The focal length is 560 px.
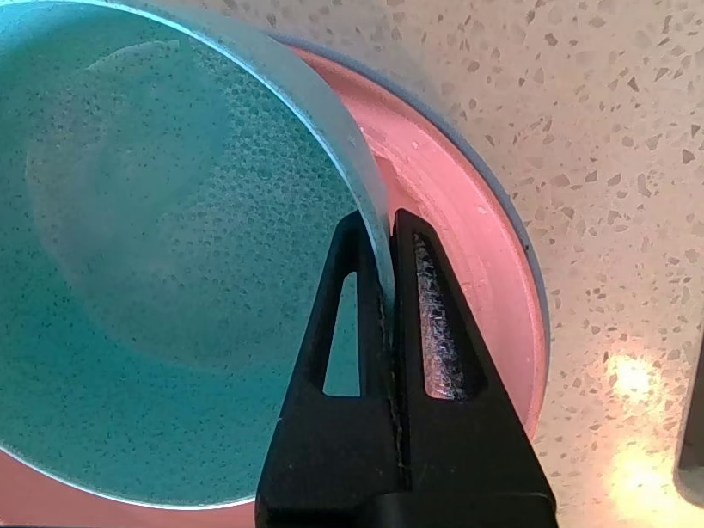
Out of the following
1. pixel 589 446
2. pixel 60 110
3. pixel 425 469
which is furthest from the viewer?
pixel 589 446

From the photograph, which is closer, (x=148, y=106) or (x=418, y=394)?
(x=418, y=394)

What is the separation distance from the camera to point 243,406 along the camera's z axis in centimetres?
17.0

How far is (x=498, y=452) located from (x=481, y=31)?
116 millimetres

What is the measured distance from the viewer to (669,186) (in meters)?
0.17

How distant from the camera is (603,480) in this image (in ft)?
0.67

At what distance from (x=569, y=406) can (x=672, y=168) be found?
8.4 cm

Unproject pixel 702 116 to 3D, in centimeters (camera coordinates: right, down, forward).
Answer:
(9.7, -4.1, 15.8)

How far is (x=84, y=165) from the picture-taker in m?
0.16

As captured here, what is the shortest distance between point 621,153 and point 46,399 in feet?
0.58

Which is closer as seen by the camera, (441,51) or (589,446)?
(441,51)

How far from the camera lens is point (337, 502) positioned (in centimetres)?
7.2

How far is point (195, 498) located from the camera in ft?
0.48

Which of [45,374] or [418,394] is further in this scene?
[45,374]

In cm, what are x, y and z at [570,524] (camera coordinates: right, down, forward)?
(8.1, 9.7, 21.4)

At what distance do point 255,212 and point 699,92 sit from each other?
0.419ft

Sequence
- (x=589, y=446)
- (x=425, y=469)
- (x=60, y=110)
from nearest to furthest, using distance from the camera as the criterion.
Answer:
(x=425, y=469)
(x=60, y=110)
(x=589, y=446)

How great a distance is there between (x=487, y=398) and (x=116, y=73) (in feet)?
0.41

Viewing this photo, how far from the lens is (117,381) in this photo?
0.17m

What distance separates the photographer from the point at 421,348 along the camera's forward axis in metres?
0.10

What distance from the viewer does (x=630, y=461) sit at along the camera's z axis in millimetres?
202

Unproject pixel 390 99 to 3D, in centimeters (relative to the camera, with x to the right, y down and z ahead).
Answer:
(1.0, -4.1, 14.0)

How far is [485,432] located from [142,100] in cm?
12.6
